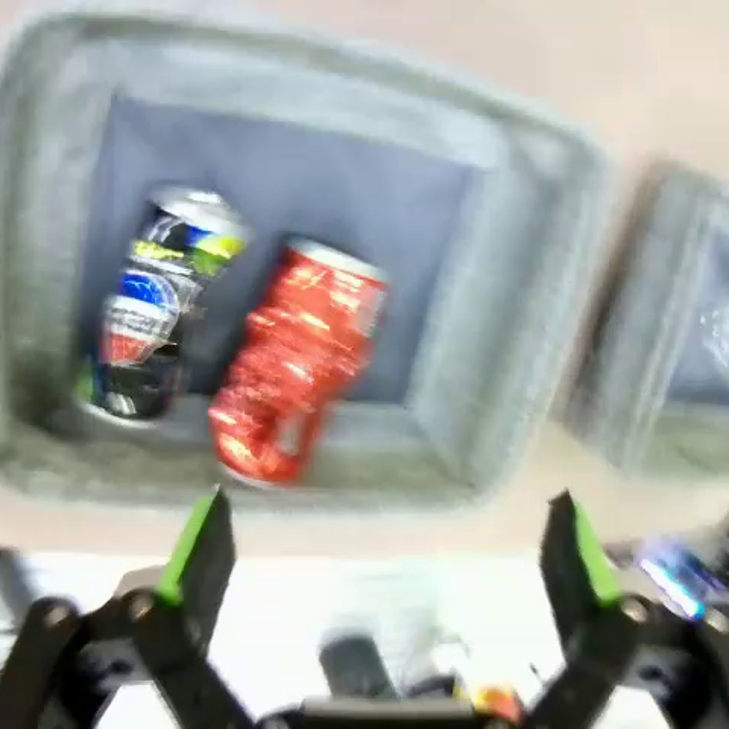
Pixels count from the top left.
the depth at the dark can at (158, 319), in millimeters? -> about 245 mm
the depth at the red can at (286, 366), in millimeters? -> about 269 mm
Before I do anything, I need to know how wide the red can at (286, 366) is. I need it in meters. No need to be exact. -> about 0.06 m
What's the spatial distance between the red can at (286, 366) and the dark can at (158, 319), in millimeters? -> about 66 mm
